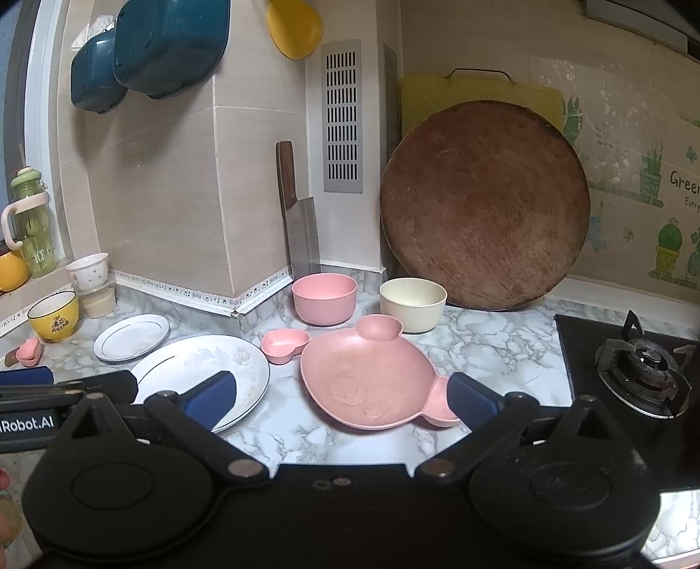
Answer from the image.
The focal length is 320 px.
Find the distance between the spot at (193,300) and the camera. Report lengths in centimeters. I'd estimate 52.8 centimeters.
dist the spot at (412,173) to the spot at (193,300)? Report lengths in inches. About 17.1 inches, straight-line.
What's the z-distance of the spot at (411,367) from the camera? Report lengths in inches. Maybe 16.7 inches.
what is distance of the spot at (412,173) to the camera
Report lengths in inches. It's roughly 20.5 inches from the lens.
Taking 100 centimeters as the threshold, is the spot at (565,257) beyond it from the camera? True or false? false
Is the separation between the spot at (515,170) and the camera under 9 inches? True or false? false
